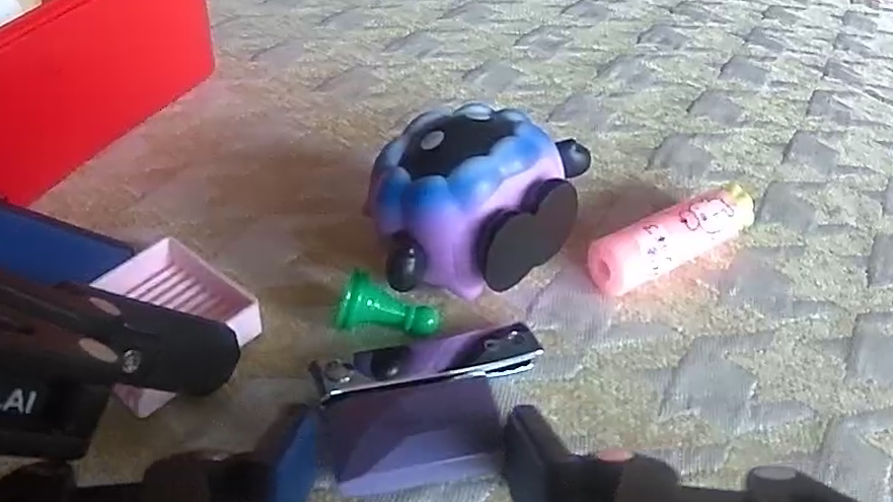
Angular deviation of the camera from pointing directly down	49 degrees
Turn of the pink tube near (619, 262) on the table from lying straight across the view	27 degrees
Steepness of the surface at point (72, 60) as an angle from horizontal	90 degrees
